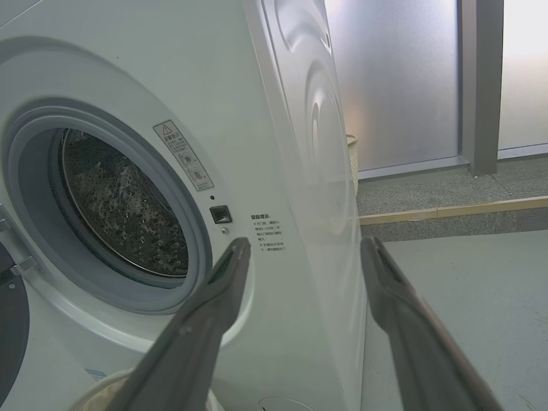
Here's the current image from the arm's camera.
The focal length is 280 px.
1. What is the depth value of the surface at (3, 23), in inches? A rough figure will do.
11 in
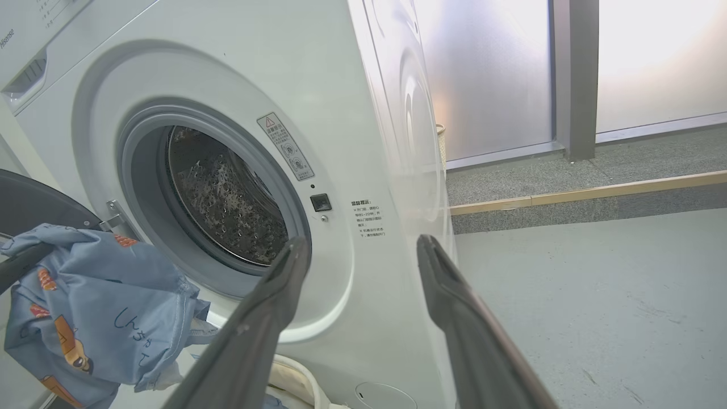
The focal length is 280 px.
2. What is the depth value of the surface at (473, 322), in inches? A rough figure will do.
3 in
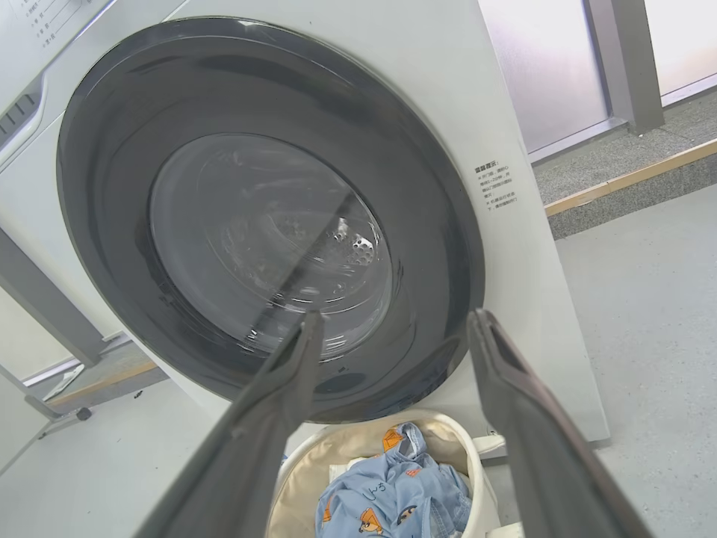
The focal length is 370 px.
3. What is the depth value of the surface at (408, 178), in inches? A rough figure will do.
12 in
